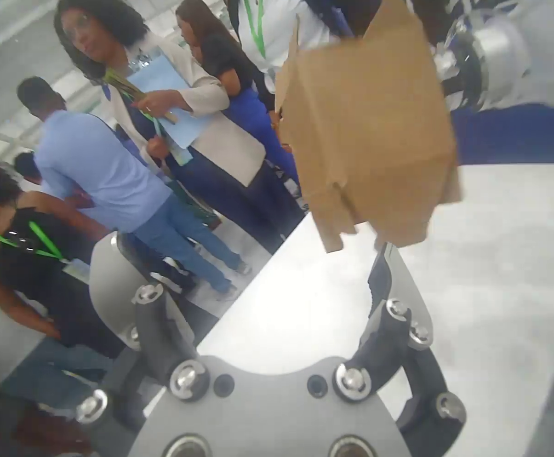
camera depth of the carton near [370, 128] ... 0.12 m
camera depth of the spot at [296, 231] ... 0.72 m
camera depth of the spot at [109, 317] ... 0.07 m
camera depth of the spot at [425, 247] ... 0.44 m
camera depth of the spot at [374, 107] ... 0.12 m
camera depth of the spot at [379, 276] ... 0.11 m
